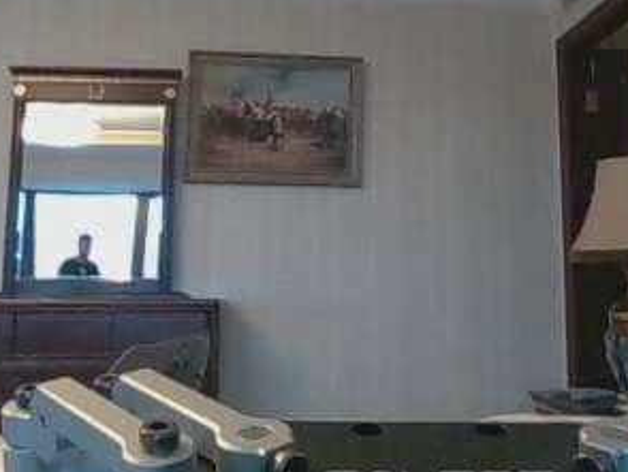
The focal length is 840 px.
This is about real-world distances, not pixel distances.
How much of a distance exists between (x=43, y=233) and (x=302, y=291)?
1.13 metres

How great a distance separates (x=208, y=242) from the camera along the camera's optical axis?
3.73m

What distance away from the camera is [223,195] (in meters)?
3.75

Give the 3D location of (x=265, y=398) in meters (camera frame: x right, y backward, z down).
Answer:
(-0.201, -3.702, 0.692)

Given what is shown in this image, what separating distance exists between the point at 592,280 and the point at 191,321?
1.72 meters

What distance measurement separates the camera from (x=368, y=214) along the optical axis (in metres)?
3.79

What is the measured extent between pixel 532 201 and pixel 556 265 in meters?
0.31

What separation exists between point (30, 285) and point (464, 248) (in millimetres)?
1890

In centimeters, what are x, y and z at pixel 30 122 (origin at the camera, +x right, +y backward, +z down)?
(-122.6, -368.2, -49.8)

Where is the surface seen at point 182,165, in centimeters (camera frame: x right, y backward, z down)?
(-57.8, -374.1, -31.8)

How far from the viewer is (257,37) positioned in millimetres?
3806

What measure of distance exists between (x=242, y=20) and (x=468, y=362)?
1.86 meters

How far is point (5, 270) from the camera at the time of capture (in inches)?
143.00

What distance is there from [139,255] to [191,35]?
1017 mm

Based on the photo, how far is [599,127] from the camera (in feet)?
12.16

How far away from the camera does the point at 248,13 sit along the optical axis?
150.02 inches

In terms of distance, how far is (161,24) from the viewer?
378.2 cm

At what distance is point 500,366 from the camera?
3770mm
